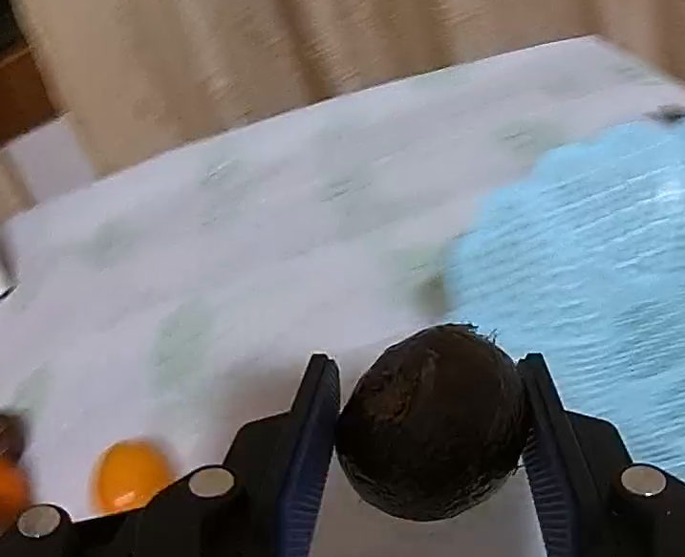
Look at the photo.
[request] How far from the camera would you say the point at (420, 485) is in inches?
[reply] Around 4.0in
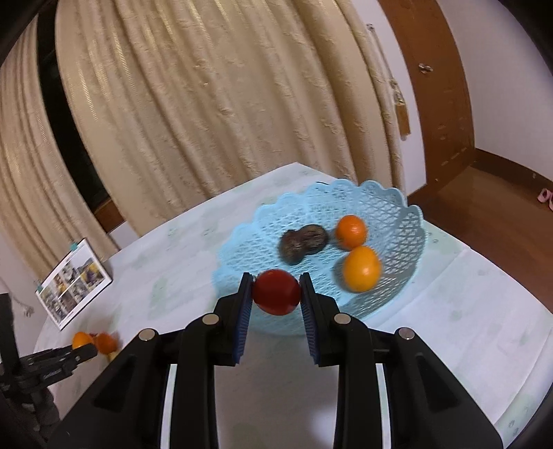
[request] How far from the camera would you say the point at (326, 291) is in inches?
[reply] Around 8.0in
